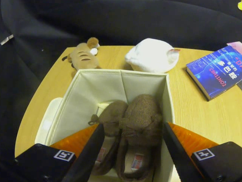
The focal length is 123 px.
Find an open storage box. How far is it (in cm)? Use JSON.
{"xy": [87, 87], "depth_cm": 26.9}
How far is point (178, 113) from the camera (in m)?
0.34
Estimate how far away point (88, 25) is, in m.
0.54
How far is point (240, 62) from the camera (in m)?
0.36
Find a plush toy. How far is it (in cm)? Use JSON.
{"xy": [82, 55], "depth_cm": 45.5}
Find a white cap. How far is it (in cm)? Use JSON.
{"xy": [151, 55], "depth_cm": 36.5}
